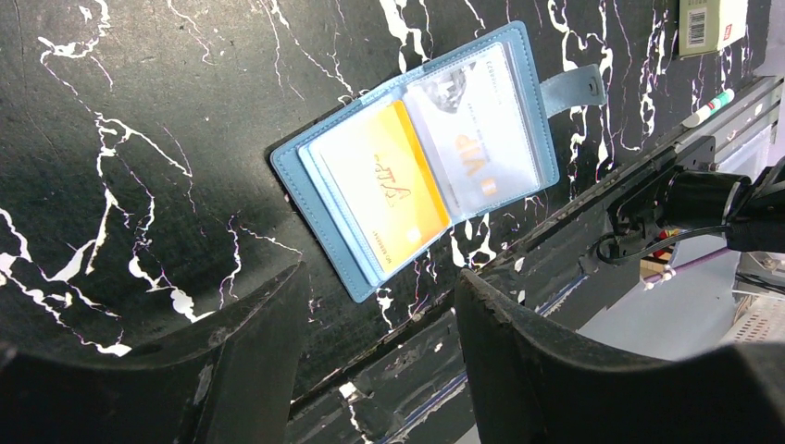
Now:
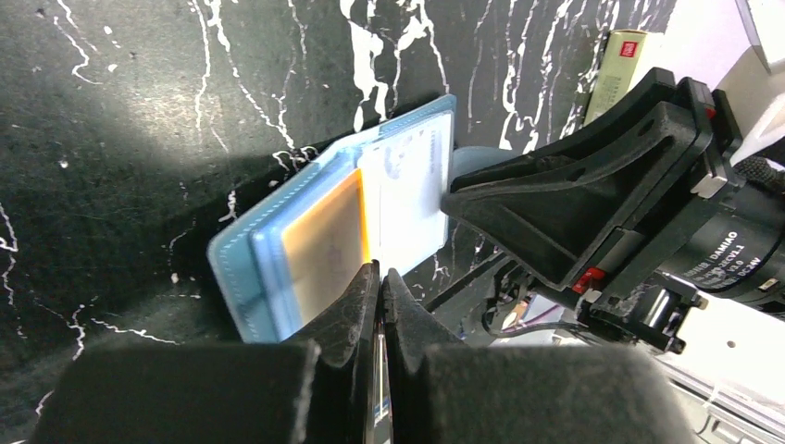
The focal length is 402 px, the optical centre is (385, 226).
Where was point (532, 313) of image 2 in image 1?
[677, 253]
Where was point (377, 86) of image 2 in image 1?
[411, 32]
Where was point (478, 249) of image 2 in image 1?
[572, 178]
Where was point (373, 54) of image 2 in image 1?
[400, 6]
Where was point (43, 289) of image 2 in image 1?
[209, 202]
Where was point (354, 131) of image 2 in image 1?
[400, 72]
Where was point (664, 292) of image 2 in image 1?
out of view
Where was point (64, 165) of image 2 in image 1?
[207, 118]
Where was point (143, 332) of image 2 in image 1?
[273, 239]
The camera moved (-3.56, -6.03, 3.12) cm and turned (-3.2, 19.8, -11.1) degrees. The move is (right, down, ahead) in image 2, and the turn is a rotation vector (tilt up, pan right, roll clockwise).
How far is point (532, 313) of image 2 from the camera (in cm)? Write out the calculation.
Same point in image 1: (677, 253)
Lens distortion: small
Corrected for the turn = (677, 253) rotated by (3.2, -19.8, 11.1) degrees = (495, 263)
Disparity in y = 263 - 313 = -50 px
Pixels from centre = 263 - 226 = 37 px
Depth = (focal length * move down - pixels from centre * move ahead) / disparity = (402 * (-6.03) - 37 * 3.12) / (-50) = (-2424.06 - 115.44) / (-50) = -2539.5 / (-50) = 50.8 cm
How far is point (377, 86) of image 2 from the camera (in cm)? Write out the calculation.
Same point in image 1: (411, 32)
Lens distortion: small
Corrected for the turn = (411, 32) rotated by (3.2, -19.8, 11.1) degrees = (311, -6)
Disparity in y = -6 - 86 = -92 px
Pixels from centre = -6 - 226 = -232 px
Depth = (focal length * move down - pixels from centre * move ahead) / disparity = (402 * (-6.03) - (-232) * 3.12) / (-92) = (-2424.06 - (-723.84)) / (-92) = -1700.22 / (-92) = 18.5 cm
